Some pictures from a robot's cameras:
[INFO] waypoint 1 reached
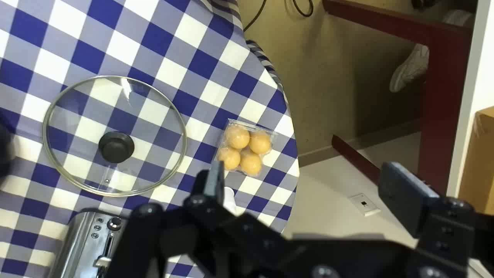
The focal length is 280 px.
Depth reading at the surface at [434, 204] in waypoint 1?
roughly 11.8 centimeters
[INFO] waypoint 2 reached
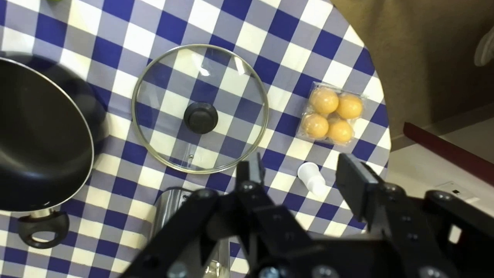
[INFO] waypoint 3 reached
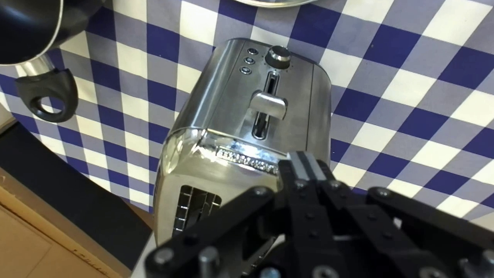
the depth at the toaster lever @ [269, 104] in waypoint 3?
roughly 22.2 centimeters
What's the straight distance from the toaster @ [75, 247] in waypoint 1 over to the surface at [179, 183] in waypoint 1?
roughly 21.4 centimeters
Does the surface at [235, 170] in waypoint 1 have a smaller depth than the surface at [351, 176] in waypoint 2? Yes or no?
no
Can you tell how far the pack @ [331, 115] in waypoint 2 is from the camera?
roughly 51.5 centimeters
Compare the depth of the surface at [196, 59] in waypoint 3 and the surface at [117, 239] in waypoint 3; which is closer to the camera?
the surface at [196, 59] in waypoint 3
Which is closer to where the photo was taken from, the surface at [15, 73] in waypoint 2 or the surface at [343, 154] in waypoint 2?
the surface at [343, 154] in waypoint 2
